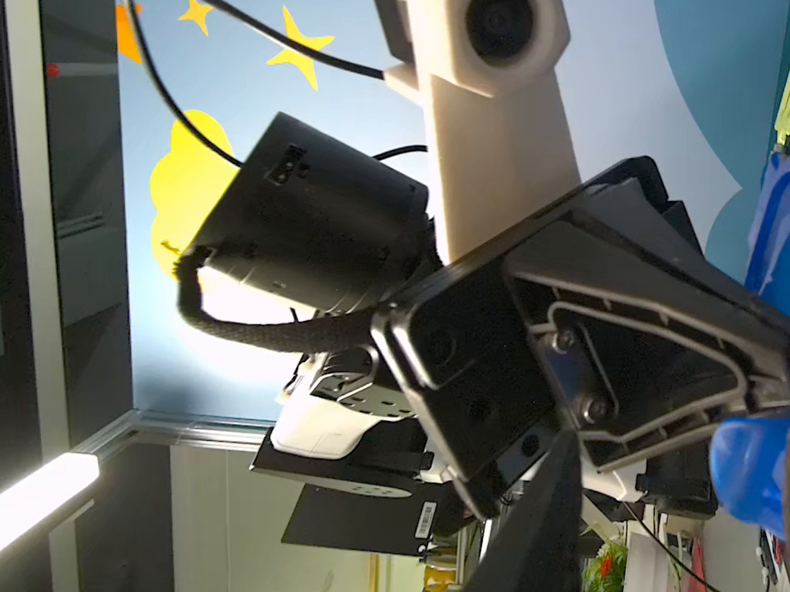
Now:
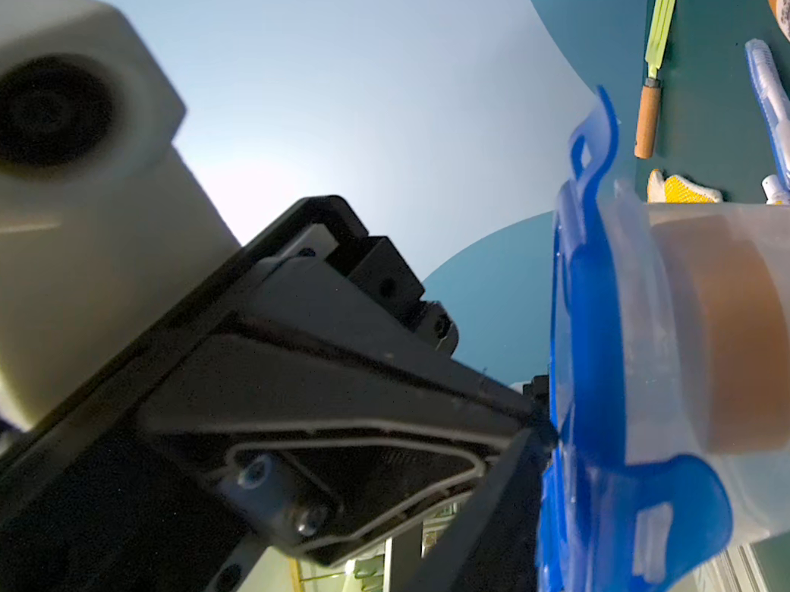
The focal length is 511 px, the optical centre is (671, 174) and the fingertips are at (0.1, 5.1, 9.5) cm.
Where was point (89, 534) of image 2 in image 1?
[463, 337]
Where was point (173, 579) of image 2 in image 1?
[500, 417]
